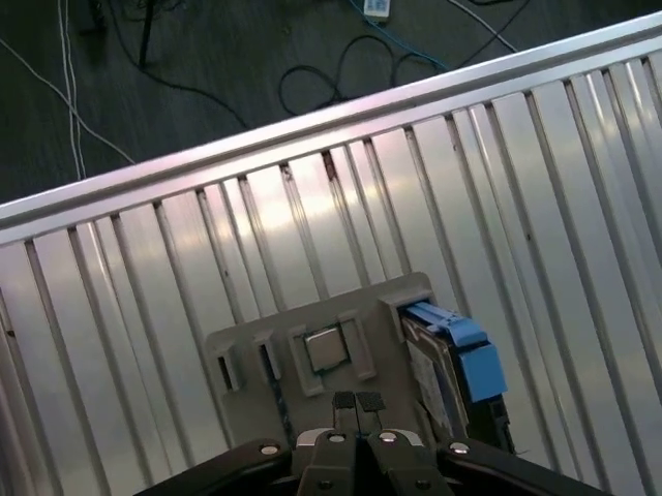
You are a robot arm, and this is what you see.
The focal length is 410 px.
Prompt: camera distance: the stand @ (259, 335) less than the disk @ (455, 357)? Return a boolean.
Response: false

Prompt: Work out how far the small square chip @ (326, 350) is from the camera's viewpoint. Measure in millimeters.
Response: approximately 356 mm

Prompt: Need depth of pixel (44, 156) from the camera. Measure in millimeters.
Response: approximately 1200 mm

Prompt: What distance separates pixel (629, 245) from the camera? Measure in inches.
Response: approximately 15.1 in

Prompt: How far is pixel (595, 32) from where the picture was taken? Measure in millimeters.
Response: approximately 384 mm

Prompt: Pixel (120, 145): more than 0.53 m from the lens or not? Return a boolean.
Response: true

